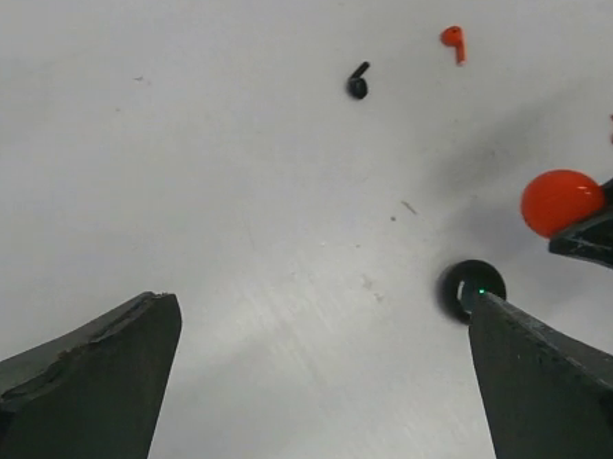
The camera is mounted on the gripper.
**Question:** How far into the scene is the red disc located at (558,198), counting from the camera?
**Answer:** around 32.4 cm

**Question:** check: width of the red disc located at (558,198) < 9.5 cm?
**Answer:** yes

